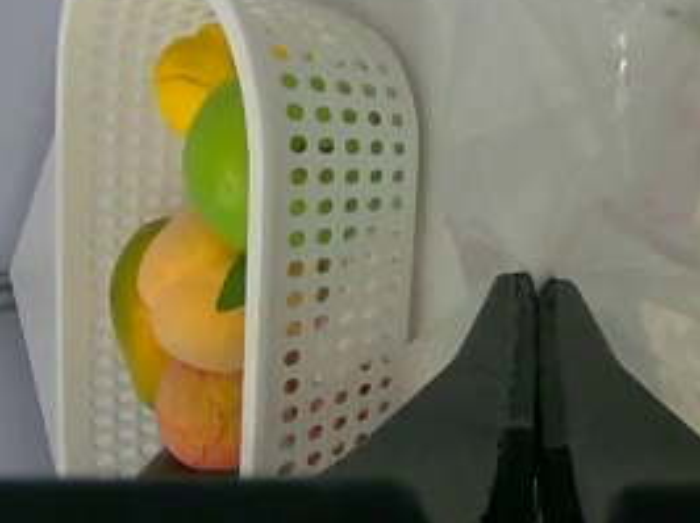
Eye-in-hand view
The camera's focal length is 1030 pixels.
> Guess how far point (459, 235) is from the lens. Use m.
about 0.392 m
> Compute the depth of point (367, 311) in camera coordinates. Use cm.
about 42.3 cm
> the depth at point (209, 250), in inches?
about 18.1 in
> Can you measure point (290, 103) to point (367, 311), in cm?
about 9.6 cm
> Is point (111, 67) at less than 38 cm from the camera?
no
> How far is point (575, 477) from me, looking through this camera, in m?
about 0.077 m
